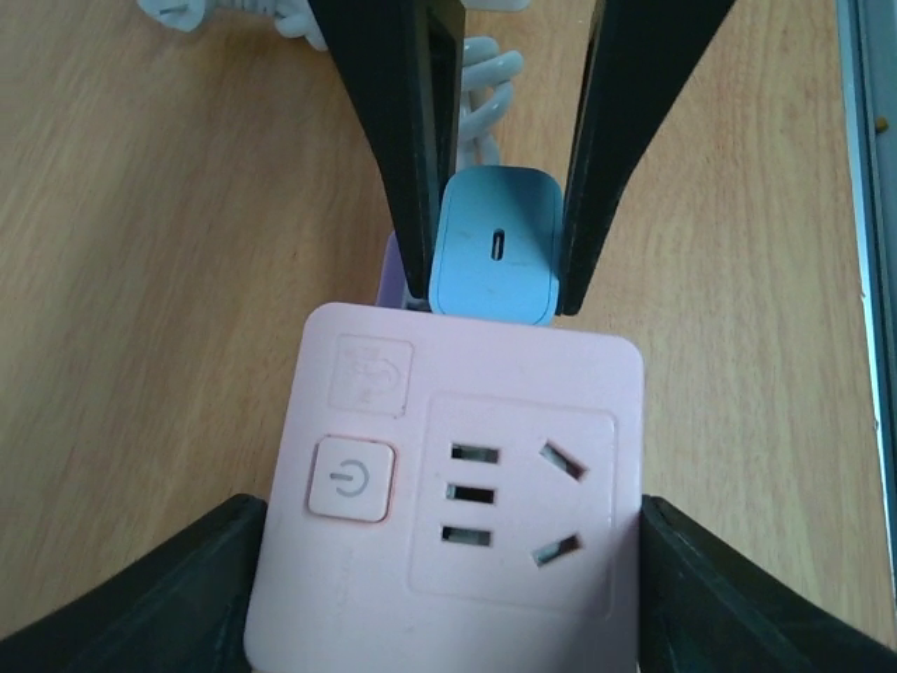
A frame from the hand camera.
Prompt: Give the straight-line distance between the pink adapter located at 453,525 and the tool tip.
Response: 1.1 cm

